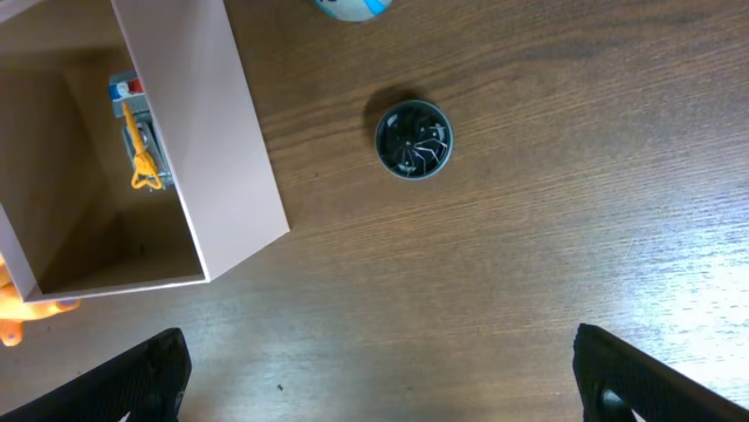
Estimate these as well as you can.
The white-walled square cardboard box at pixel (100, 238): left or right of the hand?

left

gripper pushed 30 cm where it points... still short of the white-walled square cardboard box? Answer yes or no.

no

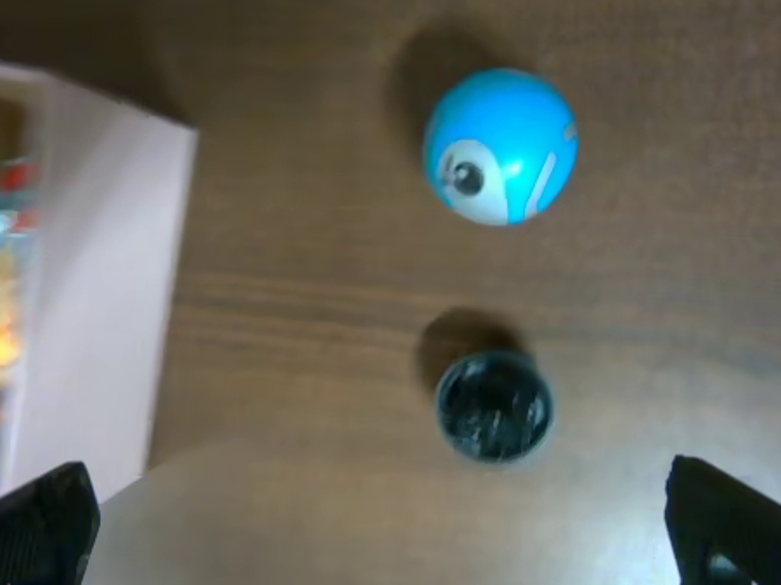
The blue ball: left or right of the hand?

right

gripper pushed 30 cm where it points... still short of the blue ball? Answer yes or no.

no

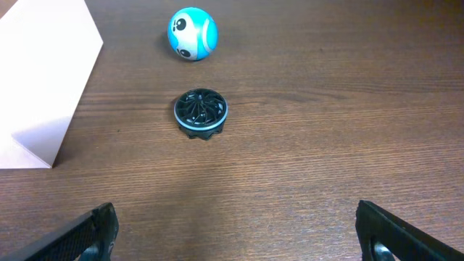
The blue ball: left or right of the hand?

left

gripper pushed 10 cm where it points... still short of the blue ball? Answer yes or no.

yes

